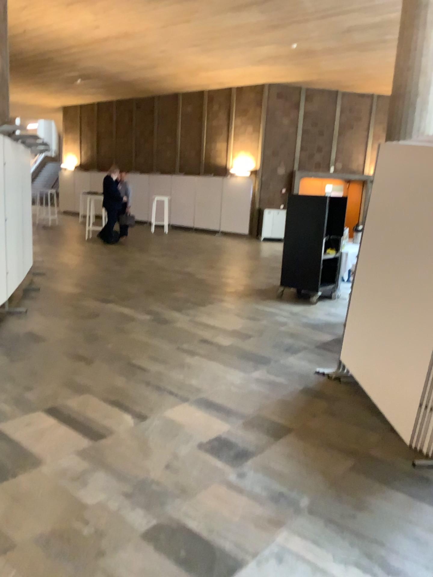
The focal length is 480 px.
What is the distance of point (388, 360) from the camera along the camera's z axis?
3.26 metres

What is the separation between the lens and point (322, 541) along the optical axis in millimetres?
2131

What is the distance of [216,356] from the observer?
14.4 feet

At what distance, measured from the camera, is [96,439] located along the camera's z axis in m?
2.86

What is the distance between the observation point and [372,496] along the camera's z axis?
248 centimetres

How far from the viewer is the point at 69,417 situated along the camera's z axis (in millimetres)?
3107

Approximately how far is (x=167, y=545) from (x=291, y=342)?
3.07 metres

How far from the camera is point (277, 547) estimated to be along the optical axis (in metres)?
2.07

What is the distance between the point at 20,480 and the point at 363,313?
8.57ft

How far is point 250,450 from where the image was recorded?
9.33 feet

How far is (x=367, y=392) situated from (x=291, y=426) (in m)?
0.76

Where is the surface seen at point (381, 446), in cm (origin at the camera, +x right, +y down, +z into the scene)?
(102, 99, 298)

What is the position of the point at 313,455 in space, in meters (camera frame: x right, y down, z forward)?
(0.57, 1.00, 2.83)

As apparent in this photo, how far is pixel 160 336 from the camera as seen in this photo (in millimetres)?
4832

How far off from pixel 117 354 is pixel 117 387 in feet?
2.36

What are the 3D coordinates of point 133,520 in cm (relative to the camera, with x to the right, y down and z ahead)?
(-39, 107, 219)

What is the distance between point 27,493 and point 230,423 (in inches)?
51.7

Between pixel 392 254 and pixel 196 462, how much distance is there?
188 cm
